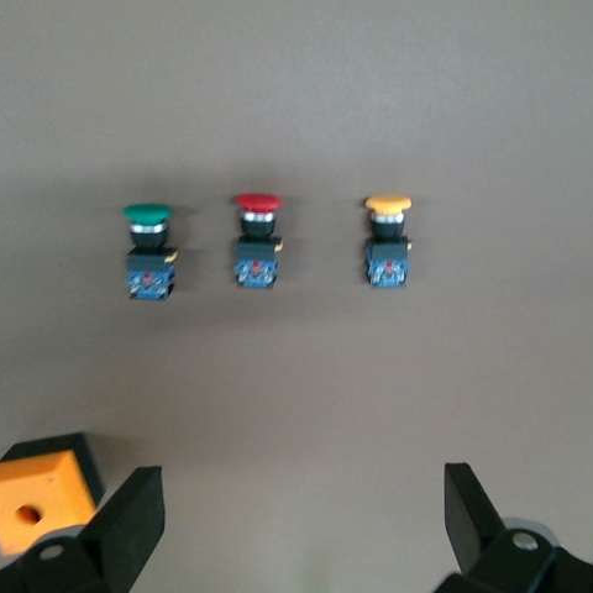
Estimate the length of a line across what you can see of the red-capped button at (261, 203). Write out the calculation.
True size: about 3.6 cm
Endpoints: (237, 203), (281, 203)
Size in the image = 281 - 237 = 44 px
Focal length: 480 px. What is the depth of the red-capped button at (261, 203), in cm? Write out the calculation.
Distance = focal length * true size / size in the image = 480 * 3.6 / 44 = 39.3 cm
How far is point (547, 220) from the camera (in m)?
0.45
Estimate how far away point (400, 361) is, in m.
0.48
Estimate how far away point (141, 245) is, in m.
0.40
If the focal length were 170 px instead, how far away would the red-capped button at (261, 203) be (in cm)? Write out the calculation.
Distance = focal length * true size / size in the image = 170 * 3.6 / 44 = 13.9 cm
